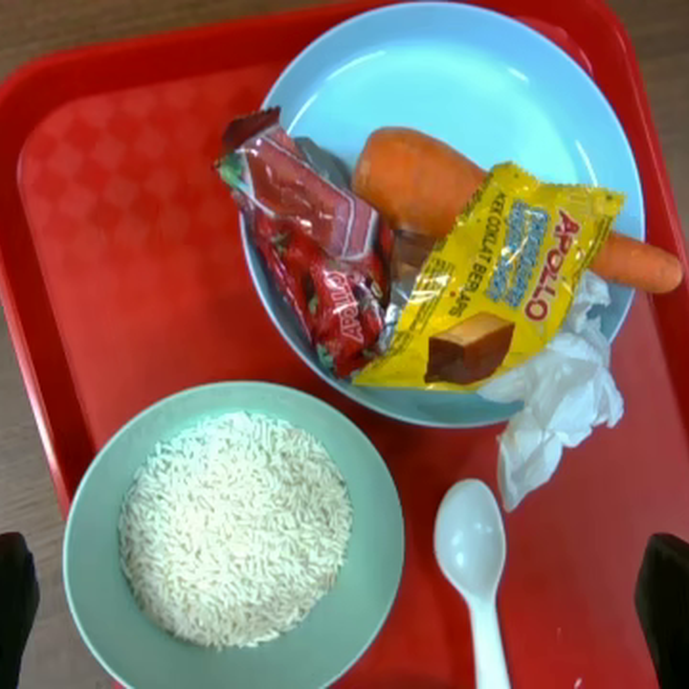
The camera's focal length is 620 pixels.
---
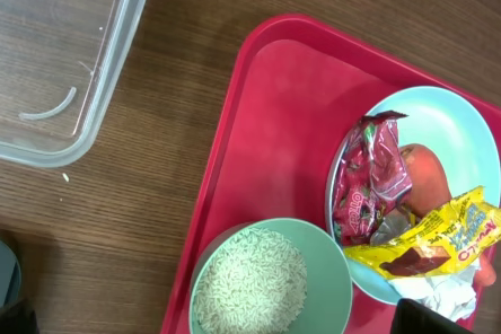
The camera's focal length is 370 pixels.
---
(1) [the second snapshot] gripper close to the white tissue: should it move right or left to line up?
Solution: right
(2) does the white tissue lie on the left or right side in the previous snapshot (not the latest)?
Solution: right
